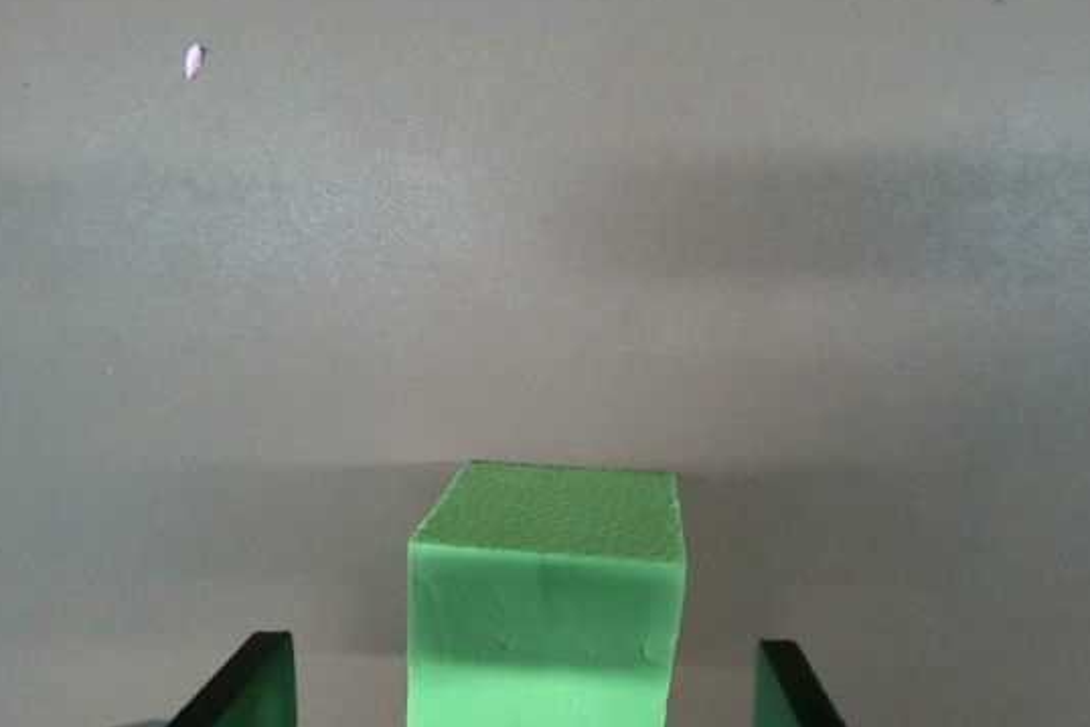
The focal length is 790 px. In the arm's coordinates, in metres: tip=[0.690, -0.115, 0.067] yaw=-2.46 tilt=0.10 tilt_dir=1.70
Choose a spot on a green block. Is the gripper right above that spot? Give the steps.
Green block: at (550, 572)
Going straight down, the gripper lands at: (532, 650)
Offset right in the image ≈ 0.004 m
Offset up in the image ≈ 0.019 m
Image right, in the arm's axes = (cos(yaw), sin(yaw)) = (cos(-2.46), sin(-2.46)) = (-0.777, -0.630)
Image up, in the arm's axes = (-sin(yaw), cos(yaw)) = (0.630, -0.777)
Move = offset right * image right + offset up * image up = 0.004 * (-0.777, -0.630) + 0.019 * (0.630, -0.777) = (0.009, -0.017) m
Goal = tip + move = (0.690, -0.115) + (0.009, -0.017) = (0.699, -0.132) m
Length of the move = sqrt(0.009^2 + (-0.017)^2) = 0.019 m
Lined up (within 0.02 m)? 0.019 < 0.02, so yes
